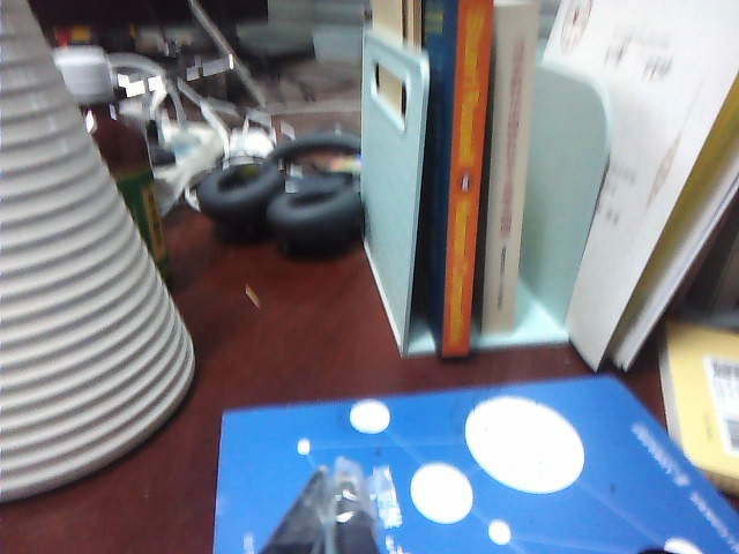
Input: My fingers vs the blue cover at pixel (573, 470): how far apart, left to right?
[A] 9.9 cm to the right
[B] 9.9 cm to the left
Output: A
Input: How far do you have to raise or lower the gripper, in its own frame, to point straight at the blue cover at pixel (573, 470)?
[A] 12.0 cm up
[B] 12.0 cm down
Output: B
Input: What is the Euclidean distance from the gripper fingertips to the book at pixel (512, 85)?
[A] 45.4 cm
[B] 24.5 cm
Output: B
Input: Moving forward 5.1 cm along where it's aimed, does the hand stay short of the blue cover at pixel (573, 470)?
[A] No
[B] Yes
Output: B
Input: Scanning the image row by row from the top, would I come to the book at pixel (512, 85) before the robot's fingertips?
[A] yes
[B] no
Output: A
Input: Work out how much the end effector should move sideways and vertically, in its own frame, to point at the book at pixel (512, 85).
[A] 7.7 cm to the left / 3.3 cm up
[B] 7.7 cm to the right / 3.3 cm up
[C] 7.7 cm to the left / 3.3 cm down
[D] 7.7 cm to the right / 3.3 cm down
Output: B
